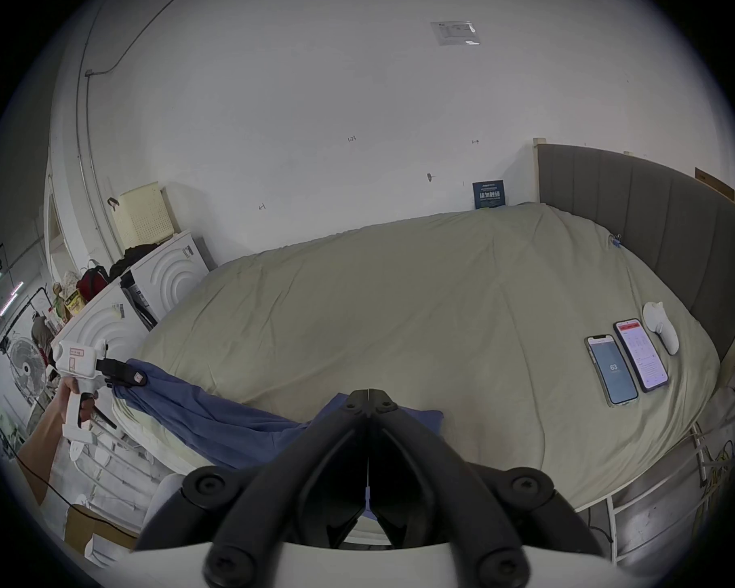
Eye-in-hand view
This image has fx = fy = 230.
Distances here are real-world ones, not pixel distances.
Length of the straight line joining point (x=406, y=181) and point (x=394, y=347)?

It's about 0.961 meters.

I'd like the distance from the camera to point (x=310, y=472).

That's 0.051 meters.

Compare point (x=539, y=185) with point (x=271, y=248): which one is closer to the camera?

Going with point (x=539, y=185).

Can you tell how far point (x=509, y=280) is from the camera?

Close to 0.478 meters.

